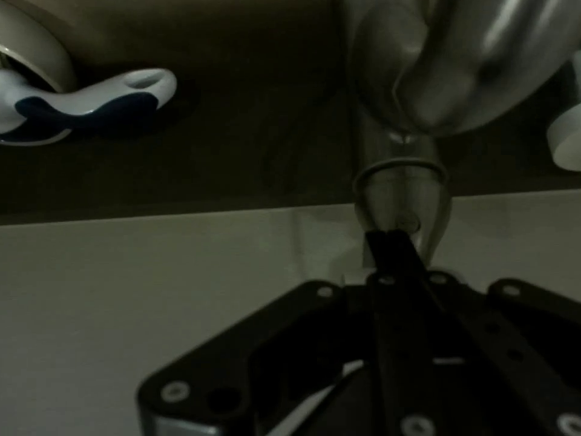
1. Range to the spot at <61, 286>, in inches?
I'd estimate 14.1 in.
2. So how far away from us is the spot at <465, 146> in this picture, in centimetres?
Looks like 33.2 cm.
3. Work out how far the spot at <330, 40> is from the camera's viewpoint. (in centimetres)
I'd estimate 32.5 cm.
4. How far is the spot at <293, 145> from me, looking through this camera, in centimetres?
The spot at <293, 145> sits about 36.0 cm away.
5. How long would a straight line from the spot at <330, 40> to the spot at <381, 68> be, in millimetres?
roughly 128 mm
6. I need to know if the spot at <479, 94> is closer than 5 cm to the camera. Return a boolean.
false
